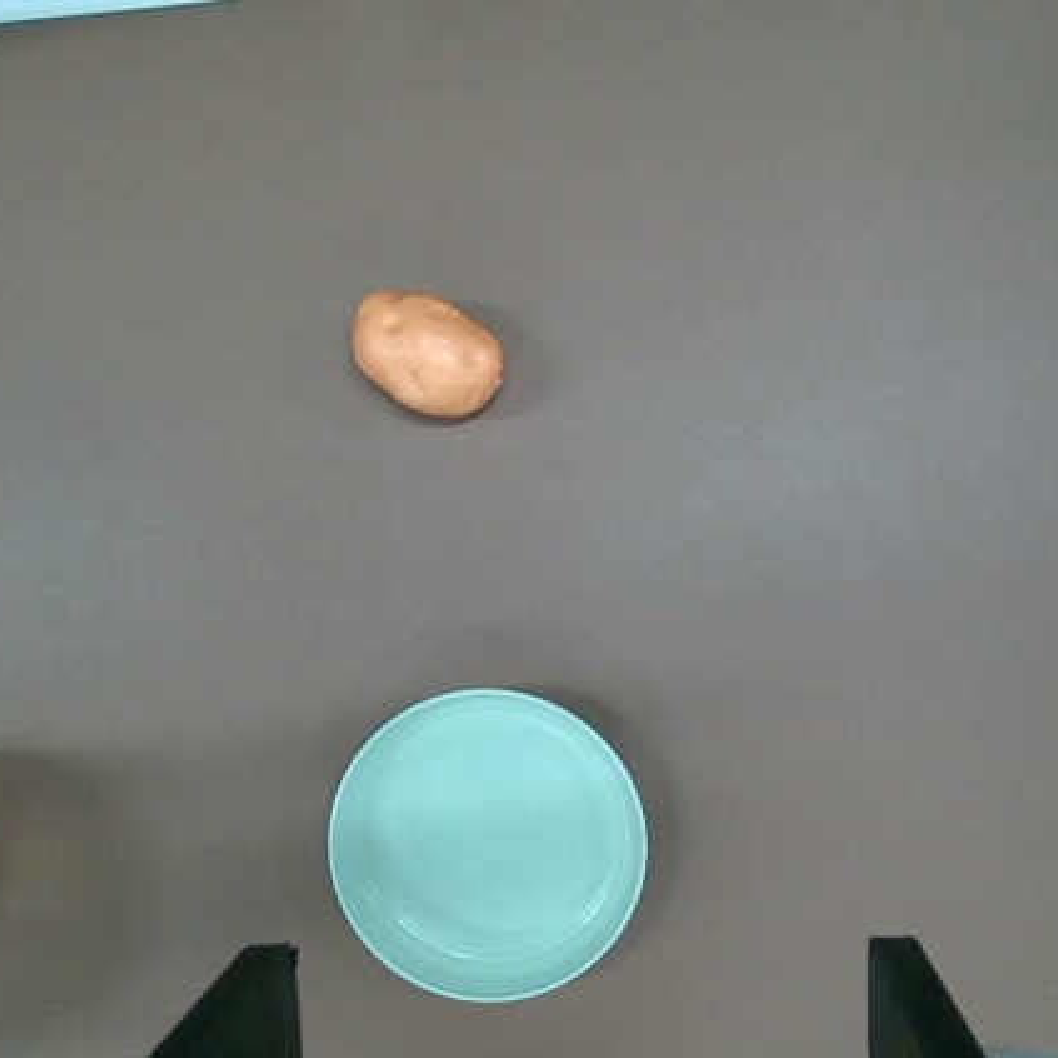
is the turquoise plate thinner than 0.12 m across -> no
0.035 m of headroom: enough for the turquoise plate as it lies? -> yes
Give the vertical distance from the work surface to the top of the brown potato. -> It reaches 0.05 m.
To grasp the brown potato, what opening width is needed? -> Best guess: 0.09 m.
